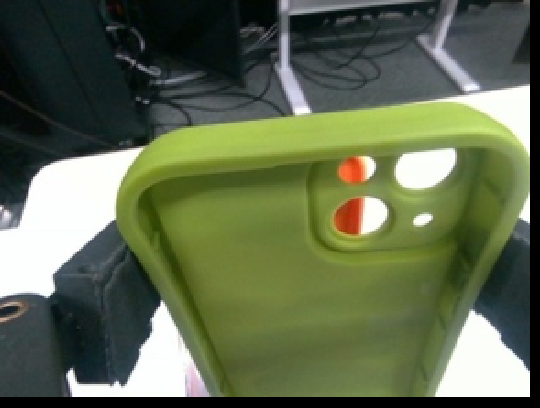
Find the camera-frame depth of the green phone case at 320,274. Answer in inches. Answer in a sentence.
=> From where the picture was taken, the green phone case at 320,274 is about 3.4 inches away.
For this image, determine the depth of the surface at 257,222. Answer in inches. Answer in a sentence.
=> The distance from the camera to the surface at 257,222 is 3.1 inches.
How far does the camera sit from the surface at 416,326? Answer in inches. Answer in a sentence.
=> The camera sees the surface at 416,326 at a depth of 4.0 inches.
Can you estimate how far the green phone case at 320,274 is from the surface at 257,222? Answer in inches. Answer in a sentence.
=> The direct distance between the surface at 257,222 and the green phone case at 320,274 works out to 0.9 inches.
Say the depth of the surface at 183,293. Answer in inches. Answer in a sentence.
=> The camera is separated from the surface at 183,293 by 3.4 inches.
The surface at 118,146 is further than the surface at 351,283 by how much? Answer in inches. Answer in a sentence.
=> Taking the surface at 351,283 as the reference, the surface at 118,146 is farther away by 47.0 inches.
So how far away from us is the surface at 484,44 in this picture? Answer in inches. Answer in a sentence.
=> Looking through the camera, the surface at 484,44 is about 67.4 inches away.
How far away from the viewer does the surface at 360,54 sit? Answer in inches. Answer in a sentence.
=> The camera's distance to the surface at 360,54 comes out to 67.0 inches.
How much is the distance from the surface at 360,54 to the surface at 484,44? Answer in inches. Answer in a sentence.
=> The distance from the surface at 360,54 to the surface at 484,44 is 24.8 inches.
